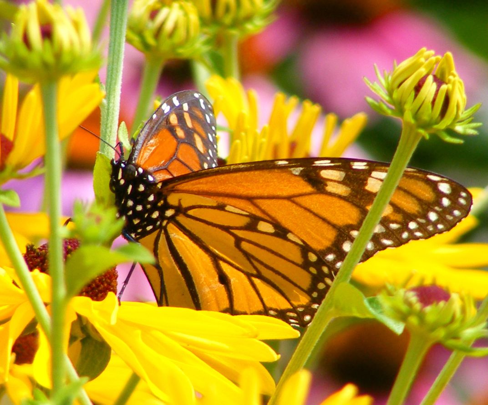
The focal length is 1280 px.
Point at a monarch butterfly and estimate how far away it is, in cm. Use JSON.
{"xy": [259, 217], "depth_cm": 23.2}
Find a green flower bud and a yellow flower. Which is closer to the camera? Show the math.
Green flower bud: pixel (425, 95), depth ≈ 17.6 cm
Yellow flower: pixel (277, 125), depth ≈ 24.9 cm
Compare the depths: 17.6 < 24.9
Answer: green flower bud
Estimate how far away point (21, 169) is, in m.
0.184
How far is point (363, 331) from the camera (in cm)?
34.0
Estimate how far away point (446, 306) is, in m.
0.173
